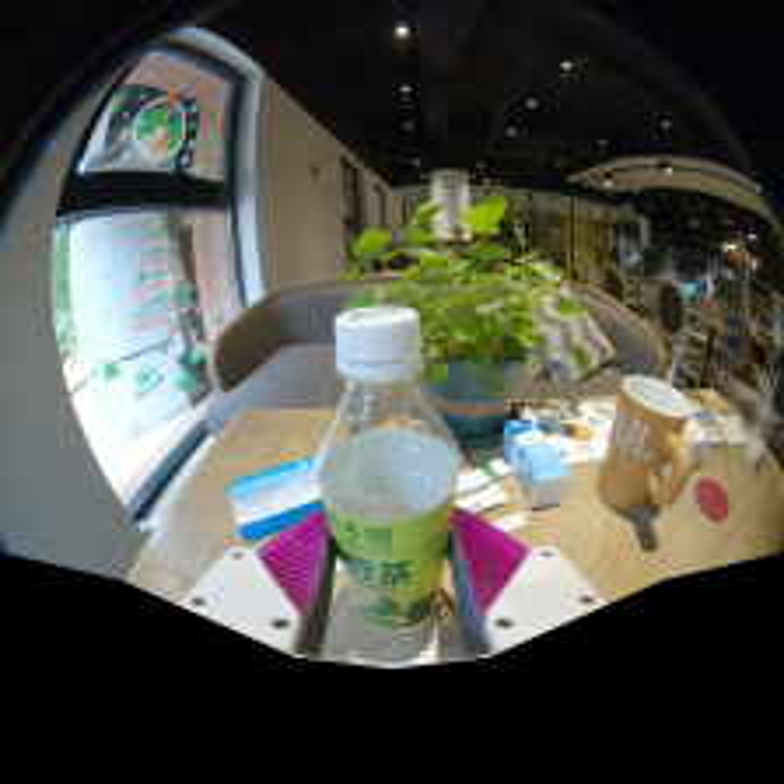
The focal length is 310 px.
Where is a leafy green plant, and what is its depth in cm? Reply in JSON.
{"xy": [481, 309], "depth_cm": 29.9}
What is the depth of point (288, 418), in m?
0.469
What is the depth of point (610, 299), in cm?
113.0
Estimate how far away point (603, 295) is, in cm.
116.5
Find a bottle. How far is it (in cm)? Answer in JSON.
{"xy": [386, 463], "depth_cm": 9.4}
